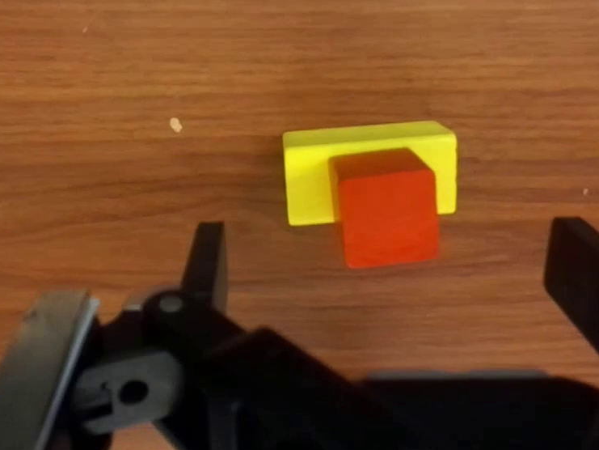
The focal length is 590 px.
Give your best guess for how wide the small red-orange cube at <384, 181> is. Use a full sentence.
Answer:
The breadth of the small red-orange cube at <384, 181> is about 31 millimetres.
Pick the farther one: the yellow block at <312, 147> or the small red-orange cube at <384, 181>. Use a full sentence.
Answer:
As for the yellow block at <312, 147> and the small red-orange cube at <384, 181>, the farther away is the yellow block.
